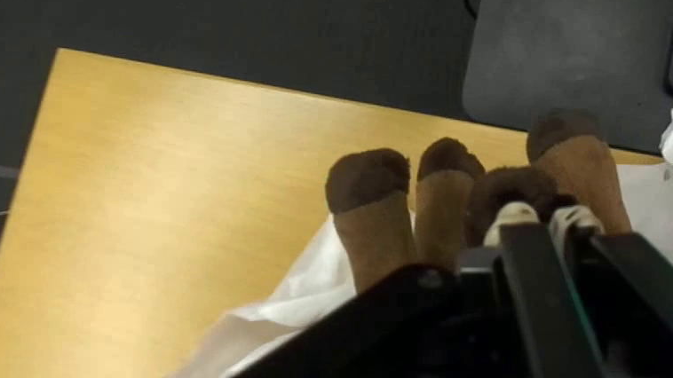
Of the two, point [166, 364] and point [241, 18], which one is farther back? Point [241, 18]
Tell me how far into the scene point [210, 192] sits, measured from the camera. I need it in inches. About 18.0 in
What's the z-distance of point [91, 154] from the camera? I need it in inches. About 19.2 in
dist point [241, 18] to point [210, 192]? I need it in inches. About 35.3 in
